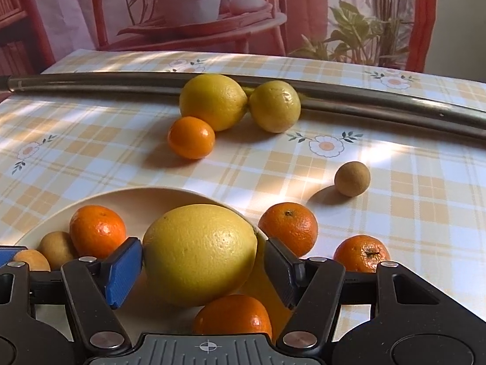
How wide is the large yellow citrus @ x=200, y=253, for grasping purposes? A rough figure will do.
About 2 inches across.
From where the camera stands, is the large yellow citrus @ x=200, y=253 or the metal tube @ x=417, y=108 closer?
I'd say the large yellow citrus.
